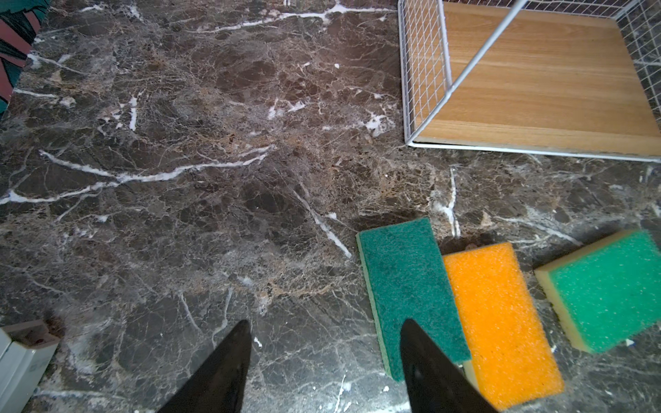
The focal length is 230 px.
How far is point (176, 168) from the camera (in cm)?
24.1
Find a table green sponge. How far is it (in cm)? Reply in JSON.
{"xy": [409, 290], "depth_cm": 20.3}
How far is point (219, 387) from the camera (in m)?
0.068
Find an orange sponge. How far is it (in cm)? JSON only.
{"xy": [513, 370], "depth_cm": 19.2}
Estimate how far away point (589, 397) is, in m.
0.208
